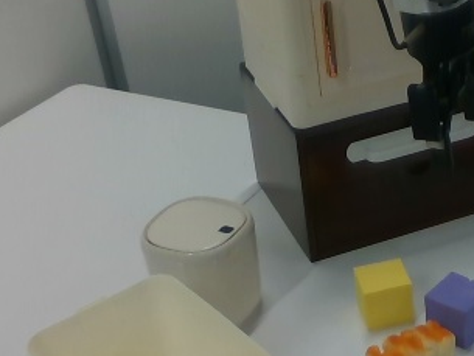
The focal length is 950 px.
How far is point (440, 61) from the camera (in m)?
0.93
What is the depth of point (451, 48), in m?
0.93
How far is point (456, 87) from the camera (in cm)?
96.0
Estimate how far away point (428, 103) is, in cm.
92.9
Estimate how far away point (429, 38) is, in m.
0.92
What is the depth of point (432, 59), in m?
0.94
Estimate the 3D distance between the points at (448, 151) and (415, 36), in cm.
12.6
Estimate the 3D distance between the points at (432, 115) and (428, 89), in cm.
2.7
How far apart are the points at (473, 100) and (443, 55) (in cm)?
12.4
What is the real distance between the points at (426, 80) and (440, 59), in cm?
2.4
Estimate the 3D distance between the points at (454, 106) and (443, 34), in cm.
8.0
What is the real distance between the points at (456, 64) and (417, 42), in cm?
5.7
